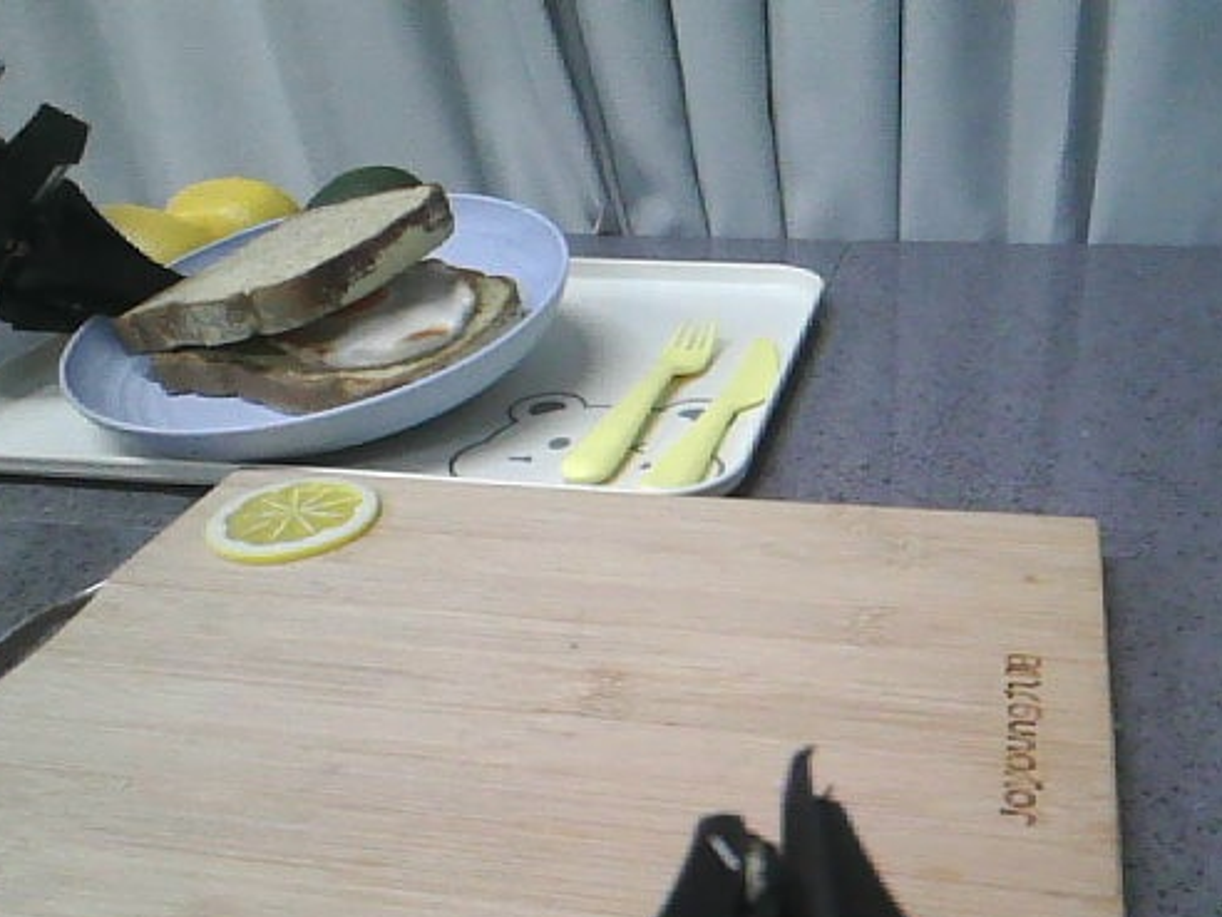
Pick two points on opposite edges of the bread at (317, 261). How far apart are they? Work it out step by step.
Real size ≈ 15.1 cm
Edge pixels: (137, 352), (445, 198)
Size in pixels = √((445 - 137)² + (352 - 198)²) = 344 px
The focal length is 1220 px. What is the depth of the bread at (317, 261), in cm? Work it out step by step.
Depth = focal length × real size / size in pixels = 1220 × 15.1 / 344 = 53.6 cm
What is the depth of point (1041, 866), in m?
0.29
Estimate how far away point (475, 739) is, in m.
0.34
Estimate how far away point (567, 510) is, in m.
0.44
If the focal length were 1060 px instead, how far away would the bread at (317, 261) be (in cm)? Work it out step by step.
Depth = focal length × real size / size in pixels = 1060 × 15.1 / 344 = 46.5 cm
